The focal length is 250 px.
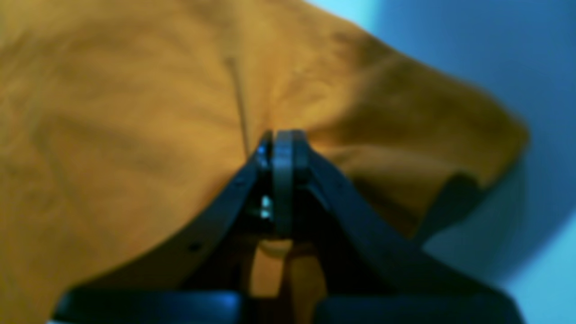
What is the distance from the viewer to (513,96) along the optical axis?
0.108 metres

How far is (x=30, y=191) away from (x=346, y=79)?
0.191m

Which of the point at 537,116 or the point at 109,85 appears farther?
the point at 109,85

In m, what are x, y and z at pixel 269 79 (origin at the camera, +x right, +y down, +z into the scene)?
(-0.010, -0.043, 0.128)

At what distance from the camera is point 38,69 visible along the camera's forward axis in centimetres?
15.3

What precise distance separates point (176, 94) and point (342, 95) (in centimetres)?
9.3

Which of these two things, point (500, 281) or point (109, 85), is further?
point (109, 85)

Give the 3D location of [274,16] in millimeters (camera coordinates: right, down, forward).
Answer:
(-7, -78, 131)

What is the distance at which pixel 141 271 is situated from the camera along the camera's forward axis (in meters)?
0.050

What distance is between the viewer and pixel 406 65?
0.370 feet

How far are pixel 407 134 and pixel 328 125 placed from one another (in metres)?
0.035

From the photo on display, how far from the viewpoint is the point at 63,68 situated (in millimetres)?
150

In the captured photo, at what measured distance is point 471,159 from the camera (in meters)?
0.105

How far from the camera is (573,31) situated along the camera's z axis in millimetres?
105

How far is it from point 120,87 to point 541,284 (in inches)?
9.03

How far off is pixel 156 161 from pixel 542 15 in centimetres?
20.1

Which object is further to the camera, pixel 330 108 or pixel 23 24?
pixel 23 24

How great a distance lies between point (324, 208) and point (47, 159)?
0.170 meters

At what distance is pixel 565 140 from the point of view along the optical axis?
10.2cm

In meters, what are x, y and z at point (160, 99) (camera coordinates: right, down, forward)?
(-0.074, -0.036, 0.141)

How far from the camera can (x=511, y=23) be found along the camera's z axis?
111mm
